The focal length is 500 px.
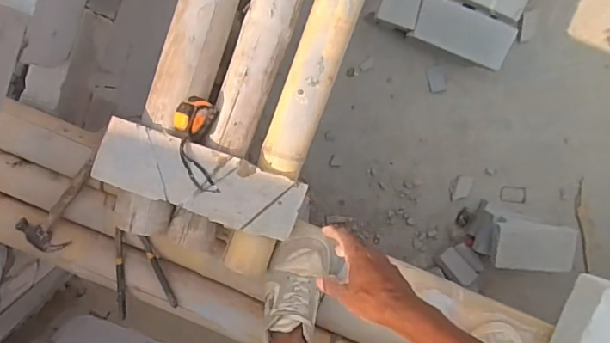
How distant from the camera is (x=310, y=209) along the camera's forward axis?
2920 mm

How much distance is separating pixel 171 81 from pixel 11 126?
341mm

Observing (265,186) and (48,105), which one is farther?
(48,105)

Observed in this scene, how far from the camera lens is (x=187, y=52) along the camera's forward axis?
2.562 ft

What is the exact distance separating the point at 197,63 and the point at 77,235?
1.373 ft

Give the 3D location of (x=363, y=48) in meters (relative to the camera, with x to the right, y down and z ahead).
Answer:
(0.302, -0.656, 2.710)

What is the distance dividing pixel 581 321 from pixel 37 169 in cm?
104.4

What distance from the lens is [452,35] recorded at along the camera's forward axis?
2.559 meters

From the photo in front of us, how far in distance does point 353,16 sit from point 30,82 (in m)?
0.631

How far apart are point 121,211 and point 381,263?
0.466 metres

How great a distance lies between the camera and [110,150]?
0.755 metres

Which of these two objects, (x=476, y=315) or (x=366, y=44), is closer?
(x=476, y=315)

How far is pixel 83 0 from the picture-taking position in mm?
913

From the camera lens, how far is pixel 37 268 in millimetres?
1201

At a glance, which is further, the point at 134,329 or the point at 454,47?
the point at 454,47

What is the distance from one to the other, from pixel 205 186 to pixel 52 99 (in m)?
0.409

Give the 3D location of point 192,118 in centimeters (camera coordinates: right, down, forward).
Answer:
(-17.8, -8.4, 76.4)

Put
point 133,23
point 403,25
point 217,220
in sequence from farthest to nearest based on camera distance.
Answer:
point 403,25 > point 133,23 > point 217,220

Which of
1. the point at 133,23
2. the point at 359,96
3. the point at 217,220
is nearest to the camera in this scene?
the point at 217,220

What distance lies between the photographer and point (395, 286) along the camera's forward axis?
0.546 metres

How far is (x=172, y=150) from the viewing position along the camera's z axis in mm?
781

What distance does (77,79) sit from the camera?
1.004m

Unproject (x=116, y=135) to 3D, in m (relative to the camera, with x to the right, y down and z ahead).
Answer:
(-0.297, -0.057, 0.753)
